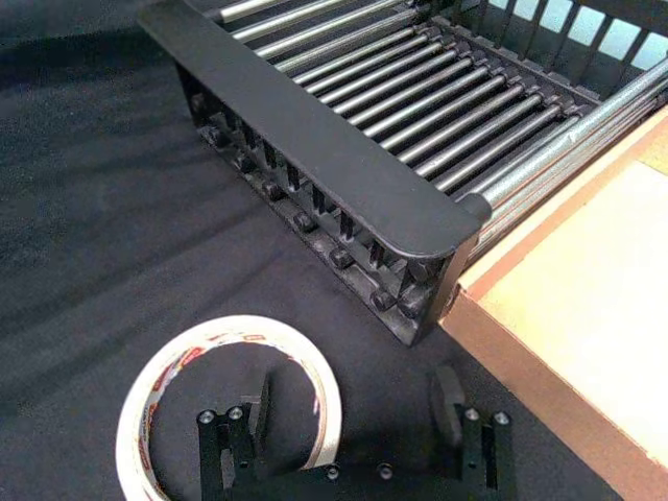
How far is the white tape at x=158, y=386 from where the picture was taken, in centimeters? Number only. 18.4
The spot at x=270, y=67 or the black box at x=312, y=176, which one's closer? black box at x=312, y=176
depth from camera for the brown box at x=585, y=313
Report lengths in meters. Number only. 0.208
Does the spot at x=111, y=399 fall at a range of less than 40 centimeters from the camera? yep
